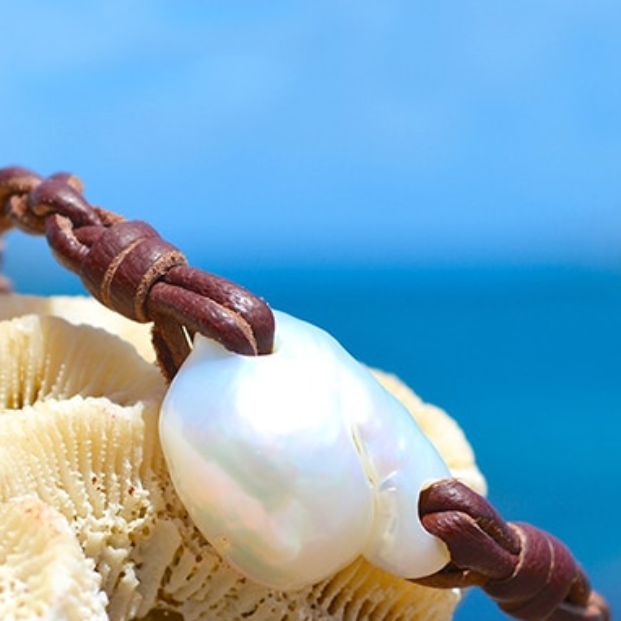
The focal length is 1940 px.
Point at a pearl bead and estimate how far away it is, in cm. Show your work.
Location: (299, 462)
Edge pixels: (176, 374), (446, 563)
Size in the image = √((446 - 176)² + (563 - 374)²) = 330 px
Physical size ≈ 2.0 cm
Distance = focal length · physical size / size in the image = 1940 · 2.0 / 330 = 11.8 cm
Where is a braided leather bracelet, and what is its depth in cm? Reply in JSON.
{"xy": [251, 329], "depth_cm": 11.9}
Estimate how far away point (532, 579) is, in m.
0.13
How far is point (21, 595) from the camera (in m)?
0.11
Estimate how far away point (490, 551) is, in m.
0.12
